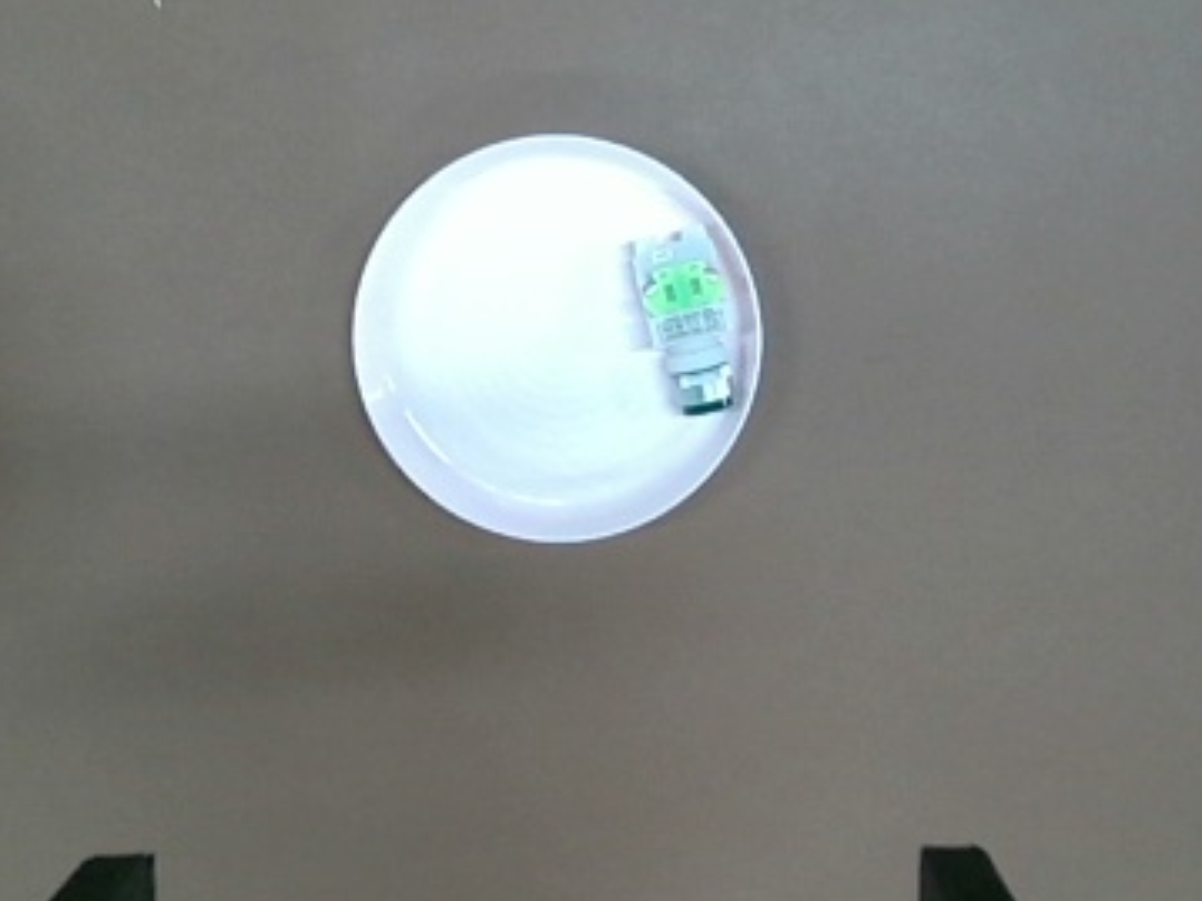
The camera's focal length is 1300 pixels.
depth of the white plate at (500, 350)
59.9 cm.
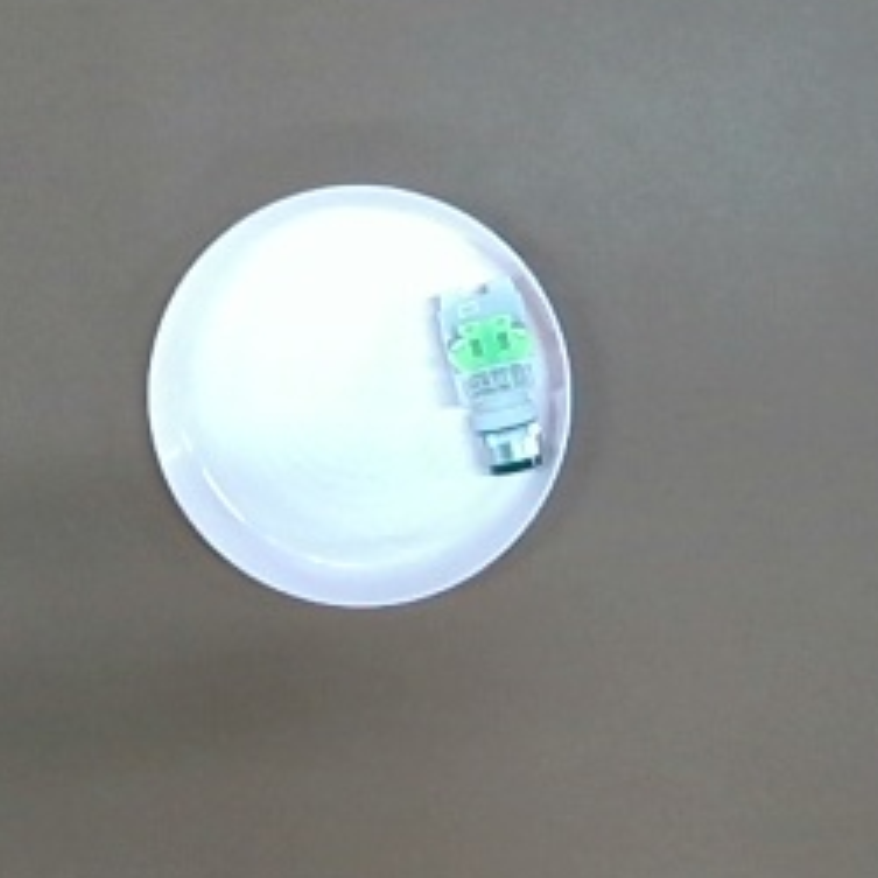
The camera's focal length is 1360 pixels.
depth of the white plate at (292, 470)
60.8 cm.
